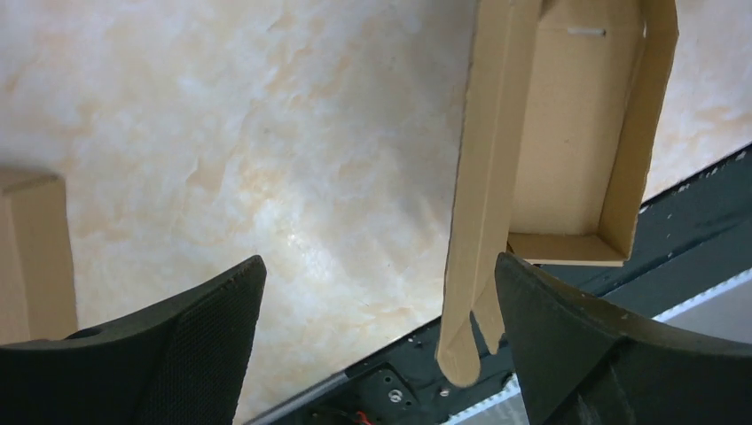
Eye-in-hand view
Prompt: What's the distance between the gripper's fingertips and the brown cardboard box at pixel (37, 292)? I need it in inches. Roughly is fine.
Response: 14 inches

